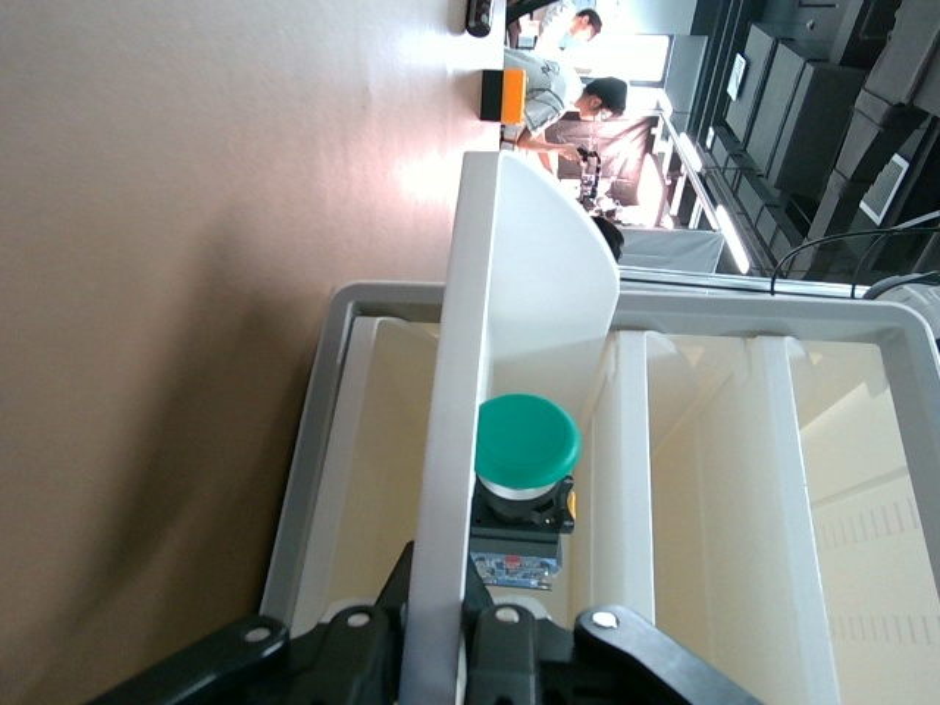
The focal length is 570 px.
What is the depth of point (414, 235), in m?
0.491
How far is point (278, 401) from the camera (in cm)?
23.7
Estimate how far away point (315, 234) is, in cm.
26.3
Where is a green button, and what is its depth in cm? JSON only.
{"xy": [526, 436], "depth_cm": 18.3}
